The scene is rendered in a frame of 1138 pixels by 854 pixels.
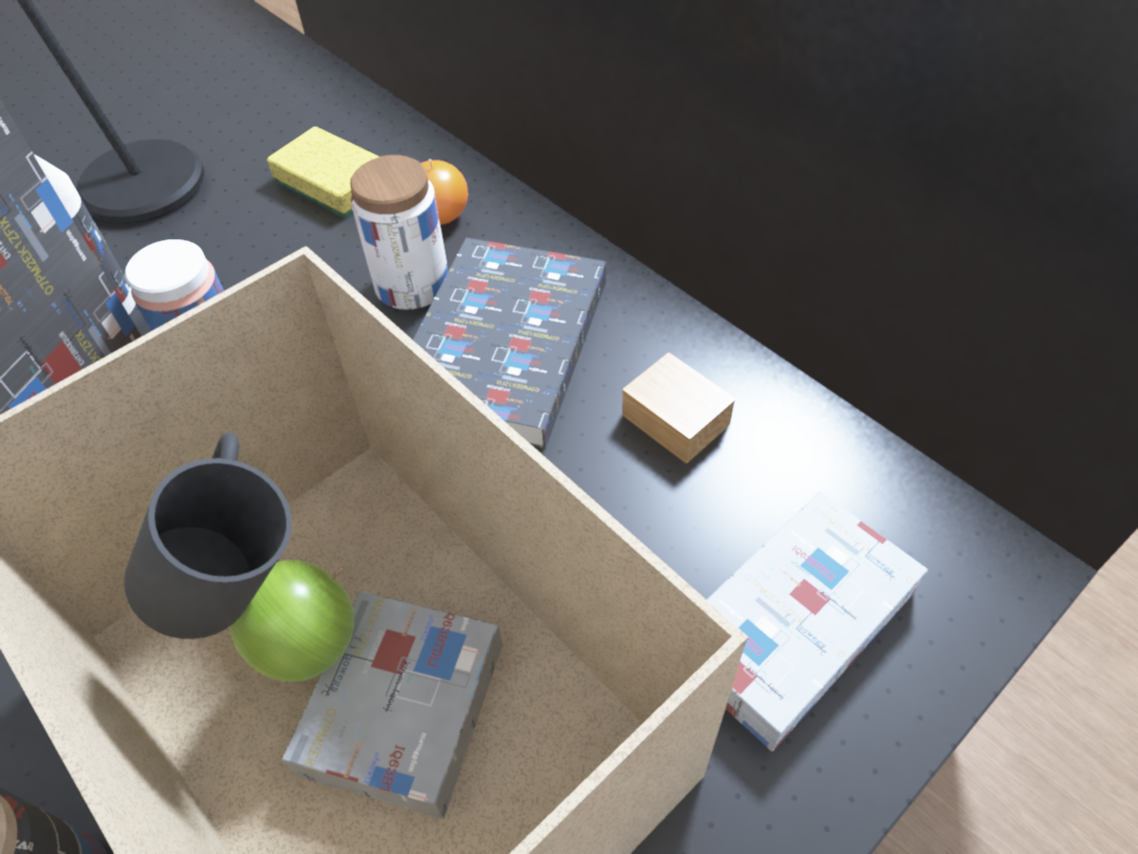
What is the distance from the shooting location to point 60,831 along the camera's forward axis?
0.512 m

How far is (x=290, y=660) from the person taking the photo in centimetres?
55.3

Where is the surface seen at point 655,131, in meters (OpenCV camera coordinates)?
(0.105, -0.358, 1.076)

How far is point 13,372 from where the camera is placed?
0.664 meters

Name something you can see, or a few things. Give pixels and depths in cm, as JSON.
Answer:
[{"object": "book", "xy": [514, 328], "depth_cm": 80.2}, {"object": "box", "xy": [809, 612], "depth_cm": 61.7}]

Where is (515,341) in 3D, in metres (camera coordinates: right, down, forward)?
(-0.048, -0.077, 0.792)

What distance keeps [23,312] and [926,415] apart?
883 mm

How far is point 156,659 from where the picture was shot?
0.645m

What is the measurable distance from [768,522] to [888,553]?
0.096 metres

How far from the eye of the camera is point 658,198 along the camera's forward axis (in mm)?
1145

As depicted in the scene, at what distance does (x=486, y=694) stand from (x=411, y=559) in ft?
0.414

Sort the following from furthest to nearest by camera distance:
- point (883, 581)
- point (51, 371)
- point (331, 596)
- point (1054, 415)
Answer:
point (1054, 415) → point (51, 371) → point (883, 581) → point (331, 596)

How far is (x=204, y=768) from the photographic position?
597 millimetres

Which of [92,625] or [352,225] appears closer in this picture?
[92,625]

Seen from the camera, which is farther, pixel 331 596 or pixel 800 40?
pixel 800 40

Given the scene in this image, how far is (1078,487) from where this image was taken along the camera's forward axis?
0.900m

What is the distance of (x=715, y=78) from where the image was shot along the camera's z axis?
0.955m

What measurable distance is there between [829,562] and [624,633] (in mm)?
193
